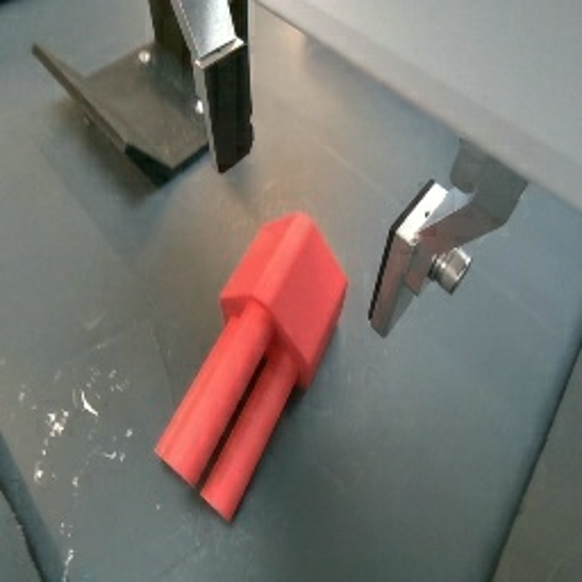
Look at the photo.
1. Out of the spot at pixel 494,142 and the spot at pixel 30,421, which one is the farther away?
The spot at pixel 30,421 is more distant.
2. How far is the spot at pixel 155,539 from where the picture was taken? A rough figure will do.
The spot at pixel 155,539 sits about 15 centimeters away.
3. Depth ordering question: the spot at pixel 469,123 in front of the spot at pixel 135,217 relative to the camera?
yes
